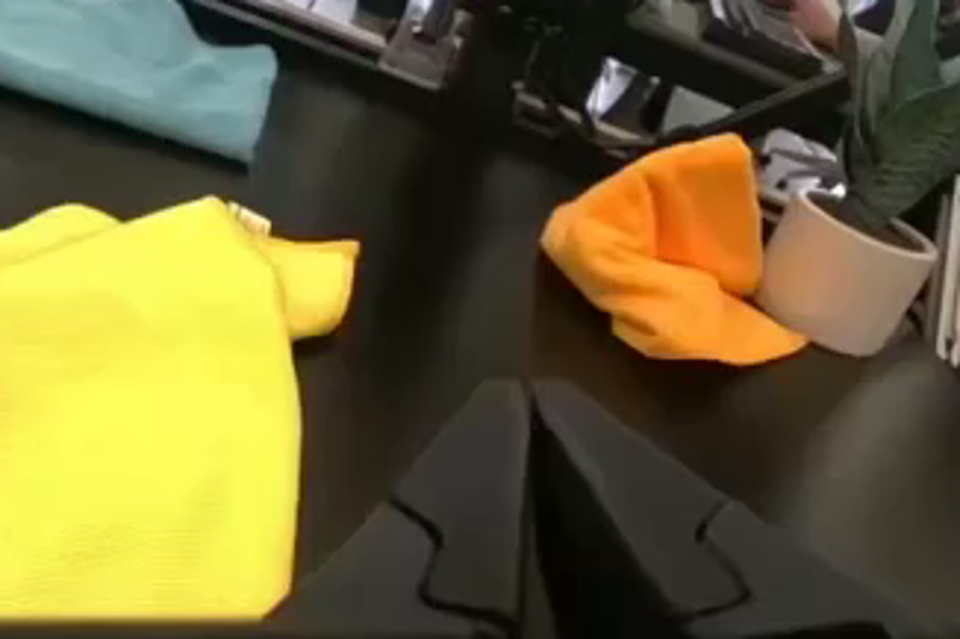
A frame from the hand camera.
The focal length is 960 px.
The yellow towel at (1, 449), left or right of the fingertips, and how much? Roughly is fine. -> Left: 14 cm
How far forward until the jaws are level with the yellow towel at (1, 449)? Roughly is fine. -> 15 cm
